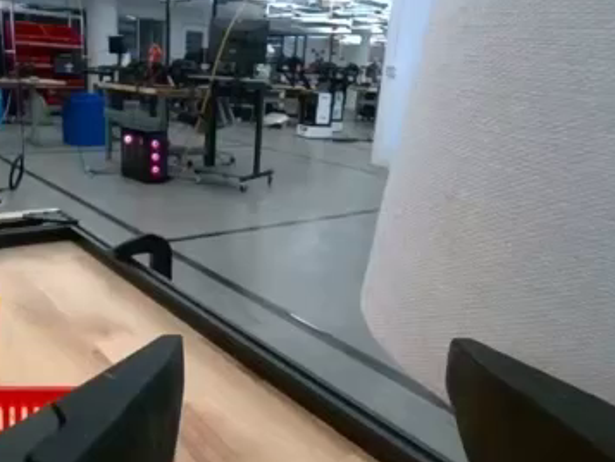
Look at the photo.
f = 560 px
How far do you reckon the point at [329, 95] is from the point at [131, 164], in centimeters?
192.1 centimeters
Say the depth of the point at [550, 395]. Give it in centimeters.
8.1 centimeters
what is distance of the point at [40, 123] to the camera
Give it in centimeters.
511.6 centimeters
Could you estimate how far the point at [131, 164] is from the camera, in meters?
5.135 meters
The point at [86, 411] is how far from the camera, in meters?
0.071 meters
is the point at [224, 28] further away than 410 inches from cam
Nope
